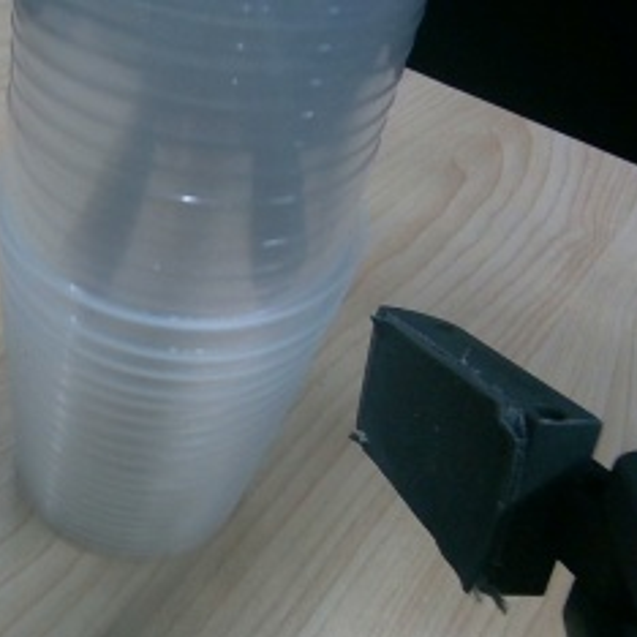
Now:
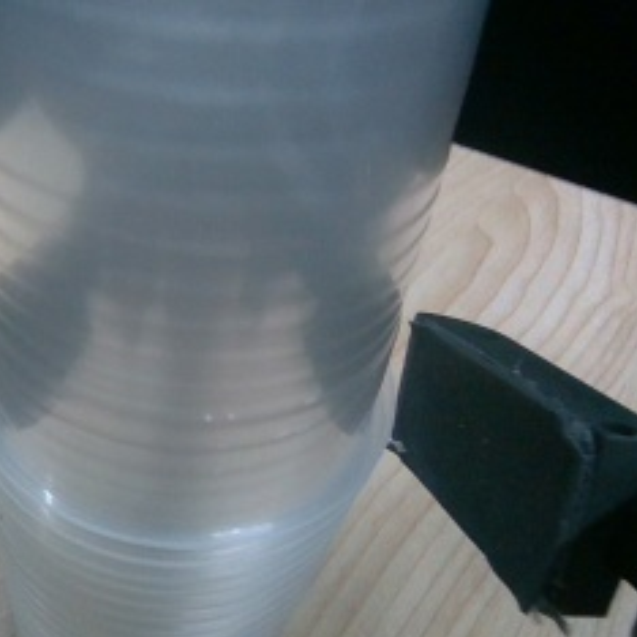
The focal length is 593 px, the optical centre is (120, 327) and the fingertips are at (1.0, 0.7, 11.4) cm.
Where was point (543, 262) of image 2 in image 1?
[510, 197]
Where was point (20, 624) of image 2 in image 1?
[25, 480]
